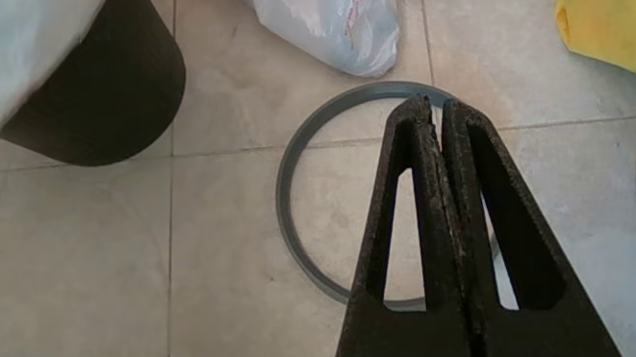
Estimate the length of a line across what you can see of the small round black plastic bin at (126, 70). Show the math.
Physical size ≈ 18.0 cm
Edge pixels: (59, 161), (163, 22)
Size in the image = √((163 − 59)² + (161 − 22)²) = 174 px
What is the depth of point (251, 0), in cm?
70.4
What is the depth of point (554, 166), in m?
0.71
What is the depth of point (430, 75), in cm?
73.1
